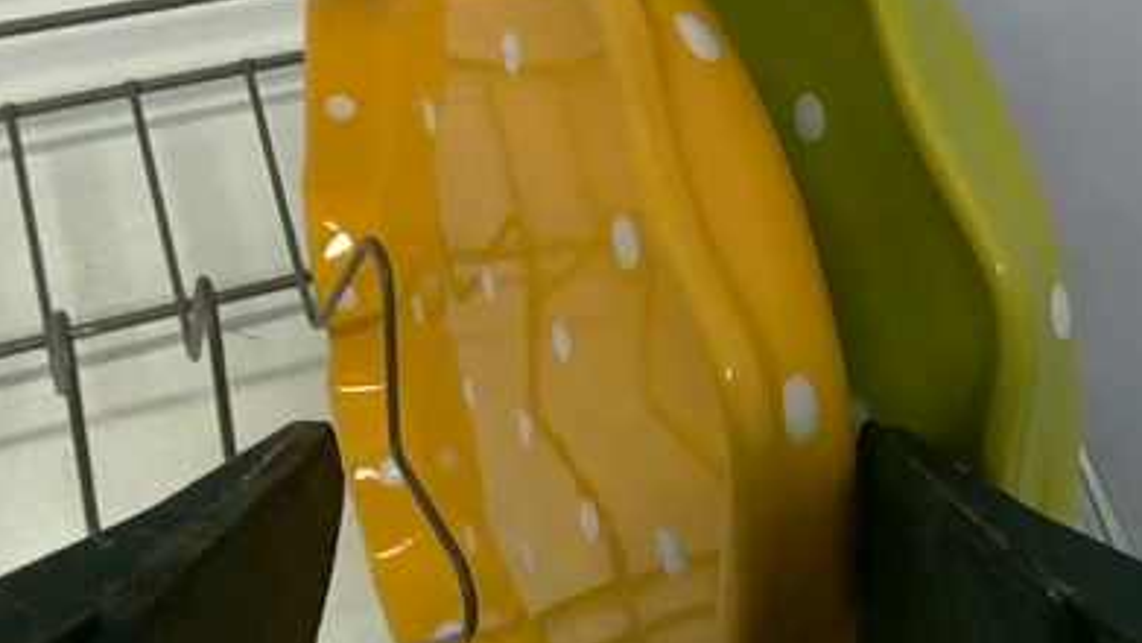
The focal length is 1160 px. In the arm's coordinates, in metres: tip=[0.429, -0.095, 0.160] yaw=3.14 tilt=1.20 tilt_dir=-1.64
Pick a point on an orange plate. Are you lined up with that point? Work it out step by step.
Orange plate: at (571, 381)
Spot straight below the gripper: (550, 497)
Offset right in the image ≈ 0.001 m
Offset up in the image ≈ 0.015 m
Image right, in the arm's axes = (cos(yaw), sin(yaw)) = (cos(3.14), sin(3.14)) = (-1.000, 0.002)
Image up, in the arm's axes = (-sin(yaw), cos(yaw)) = (-0.002, -1.000)
Move = offset right × image right + offset up × image up = 0.001 × (-1.000, 0.002) + 0.015 × (-0.002, -1.000) = (-0.001, -0.015) m
Goal = tip + move = (0.429, -0.095) + (-0.001, -0.015) = (0.428, -0.110) m
Distance to move = √((-0.001)² + (-0.015)²) = 0.015 m
Lined up (within 0.02 m)? 0.015 < 0.02, so yes
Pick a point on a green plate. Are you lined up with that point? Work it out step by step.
Green plate: at (921, 176)
Spot straight below the gripper: (550, 497)
Offset right in the image ≈ 0.036 m
Offset up in the image ≈ 0.028 m
Image right, in the arm's axes = (cos(yaw), sin(yaw)) = (cos(3.14), sin(3.14)) = (-1.000, 0.002)
Image up, in the arm's axes = (-sin(yaw), cos(yaw)) = (-0.002, -1.000)
Move = offset right × image right + offset up × image up = 0.036 × (-1.000, 0.002) + 0.028 × (-0.002, -1.000) = (-0.036, -0.028) m
Goal = tip + move = (0.429, -0.095) + (-0.036, -0.028) = (0.393, -0.123) m
Distance to move = √((-0.036)² + (-0.028)²) = 0.046 m
Lined up (within 0.02 m)? 0.046 ≥ 0.02, so no
